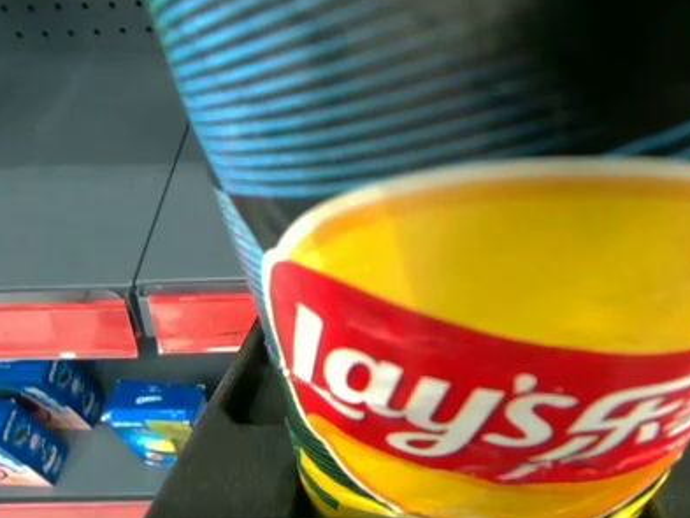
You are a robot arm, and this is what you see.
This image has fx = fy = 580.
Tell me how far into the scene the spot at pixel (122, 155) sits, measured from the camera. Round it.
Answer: Around 48 centimeters.
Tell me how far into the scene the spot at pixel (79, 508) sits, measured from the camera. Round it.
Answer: Around 76 centimeters.
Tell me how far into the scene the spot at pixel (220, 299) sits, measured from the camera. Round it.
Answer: Around 38 centimeters.
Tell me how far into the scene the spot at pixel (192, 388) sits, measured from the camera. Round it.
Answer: Around 68 centimeters.
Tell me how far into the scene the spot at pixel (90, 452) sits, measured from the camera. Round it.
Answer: Around 79 centimeters.
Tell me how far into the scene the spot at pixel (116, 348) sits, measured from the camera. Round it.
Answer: Around 41 centimeters.
